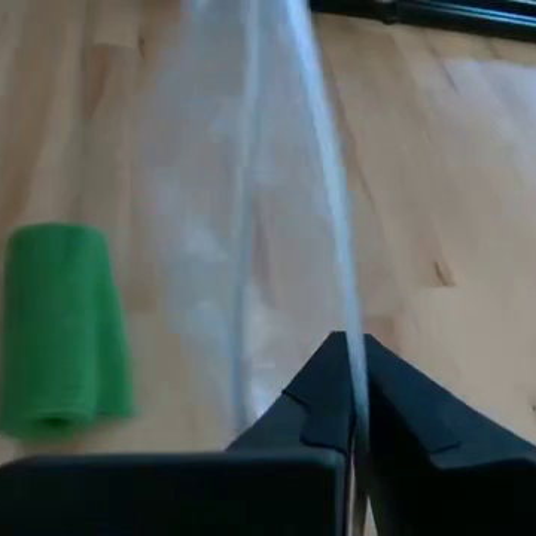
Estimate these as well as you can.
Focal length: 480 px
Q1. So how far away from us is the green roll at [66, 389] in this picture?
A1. Around 209 mm

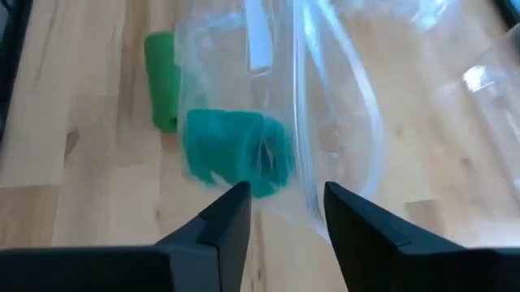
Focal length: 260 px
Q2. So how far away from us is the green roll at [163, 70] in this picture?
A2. Around 262 mm

